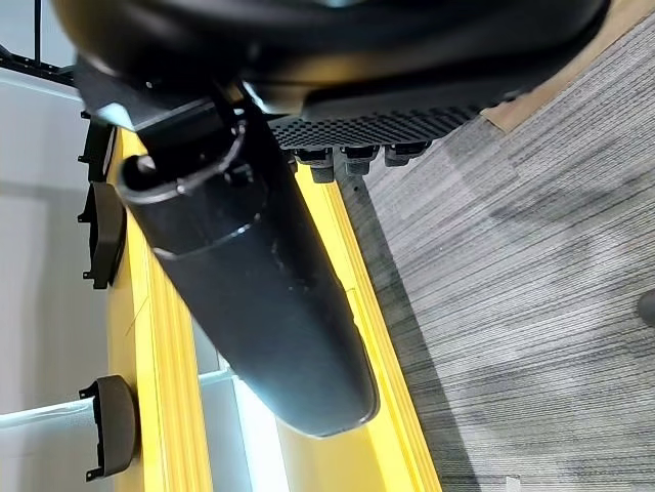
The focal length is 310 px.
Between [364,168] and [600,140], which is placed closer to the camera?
[364,168]

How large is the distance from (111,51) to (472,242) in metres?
0.707

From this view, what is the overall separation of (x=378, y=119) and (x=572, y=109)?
0.670 metres

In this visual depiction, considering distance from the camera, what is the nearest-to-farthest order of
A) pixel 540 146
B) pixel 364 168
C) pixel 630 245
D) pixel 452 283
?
pixel 364 168
pixel 630 245
pixel 540 146
pixel 452 283

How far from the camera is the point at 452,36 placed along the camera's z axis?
0.043 m

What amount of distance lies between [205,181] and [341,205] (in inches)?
29.62

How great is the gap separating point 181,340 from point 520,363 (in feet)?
1.969

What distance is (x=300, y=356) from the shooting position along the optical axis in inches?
2.76

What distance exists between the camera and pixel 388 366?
24.37 inches

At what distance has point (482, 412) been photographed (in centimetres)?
63.8

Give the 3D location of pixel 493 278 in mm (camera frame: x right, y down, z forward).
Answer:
(338, 46, 630)

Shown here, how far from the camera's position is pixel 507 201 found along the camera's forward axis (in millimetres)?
613

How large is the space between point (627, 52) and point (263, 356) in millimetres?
730

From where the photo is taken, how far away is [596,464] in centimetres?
50.2

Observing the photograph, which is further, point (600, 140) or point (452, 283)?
point (452, 283)

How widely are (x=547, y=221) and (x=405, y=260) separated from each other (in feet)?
1.010

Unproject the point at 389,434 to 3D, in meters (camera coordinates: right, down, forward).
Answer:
(0.116, 0.339, 0.584)

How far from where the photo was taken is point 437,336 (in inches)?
28.18

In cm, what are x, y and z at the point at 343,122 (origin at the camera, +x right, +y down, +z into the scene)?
(0.3, -2.9, 6.8)

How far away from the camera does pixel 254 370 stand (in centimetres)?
7.1

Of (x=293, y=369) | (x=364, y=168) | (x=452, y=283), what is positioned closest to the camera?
(x=293, y=369)

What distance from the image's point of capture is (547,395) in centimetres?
55.7

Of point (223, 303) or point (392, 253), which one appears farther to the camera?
point (392, 253)
